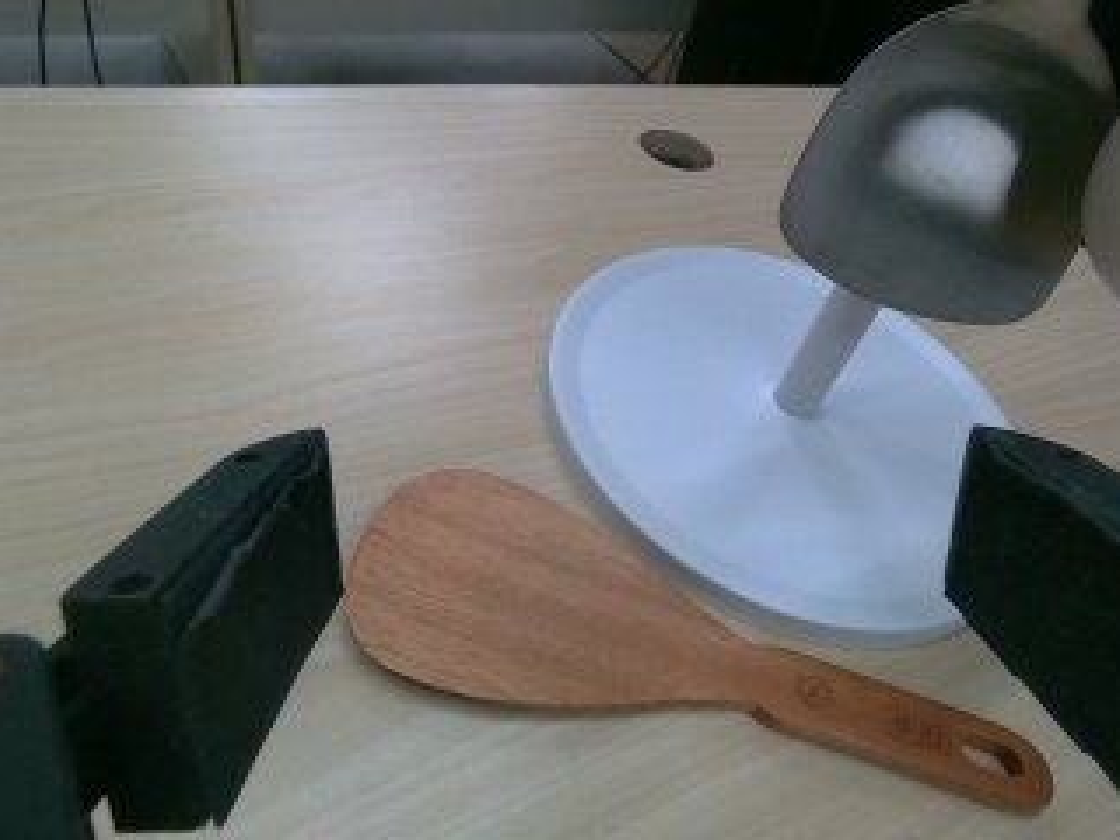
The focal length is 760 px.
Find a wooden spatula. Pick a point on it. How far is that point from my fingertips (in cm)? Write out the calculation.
Where the fingertips would meet: at (640, 463), depth ≈ 11.2 cm
Wooden spatula: at (505, 607), depth ≈ 22.6 cm
Ahead = object depth − fingertip depth = 22.6 − 11.2 = 11.4 cm
Right of the fingertips ≈ -2.9 cm
Down from the fingertips ≈ 5.0 cm
Distance = √(ahead² + right² + down²) = √(11.4² + (-2.9)² + 5.0²) = 12.8 cm
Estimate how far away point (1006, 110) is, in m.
0.17
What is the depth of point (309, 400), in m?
0.27
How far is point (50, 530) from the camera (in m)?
0.22
